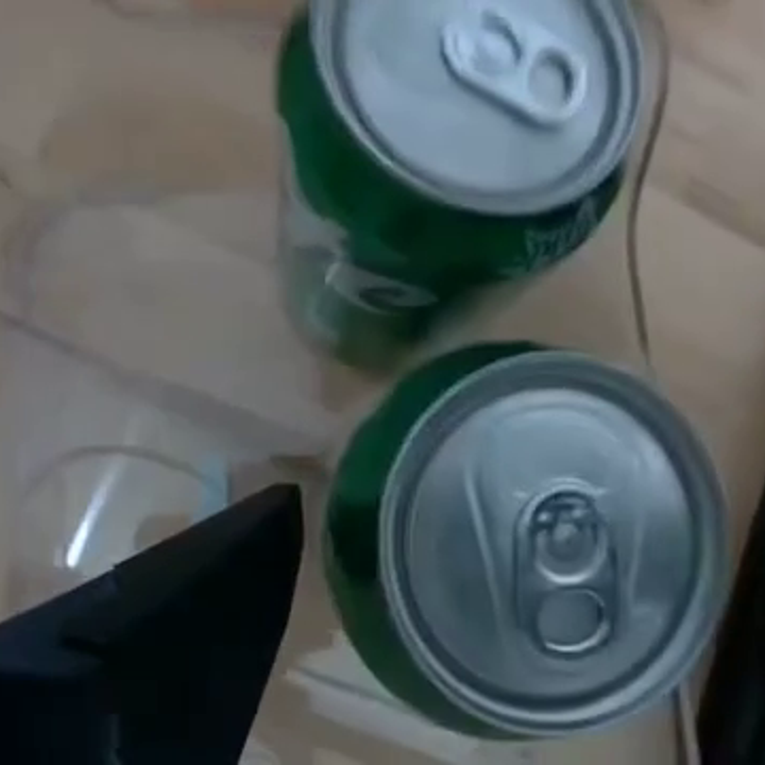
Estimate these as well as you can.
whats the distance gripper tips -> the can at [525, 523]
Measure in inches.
0.4 inches
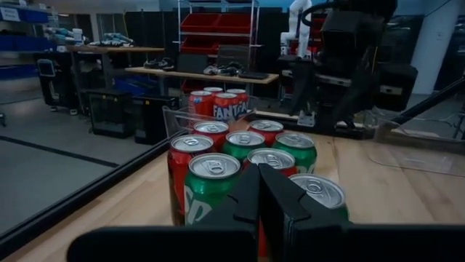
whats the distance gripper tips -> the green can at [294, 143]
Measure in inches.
8.8 inches
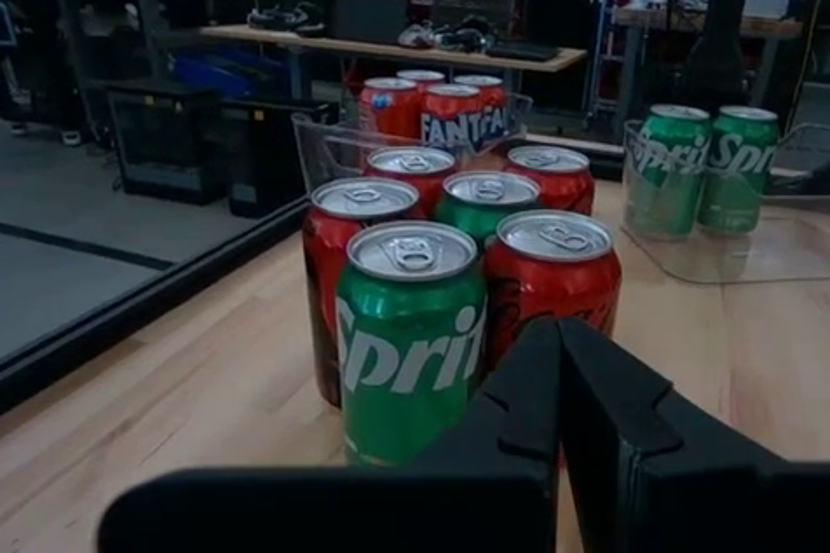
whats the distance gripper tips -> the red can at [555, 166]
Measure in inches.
10.5 inches
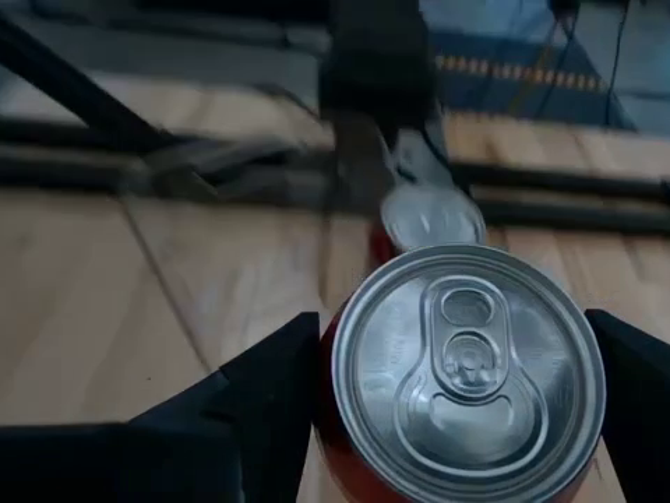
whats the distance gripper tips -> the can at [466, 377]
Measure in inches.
0.9 inches
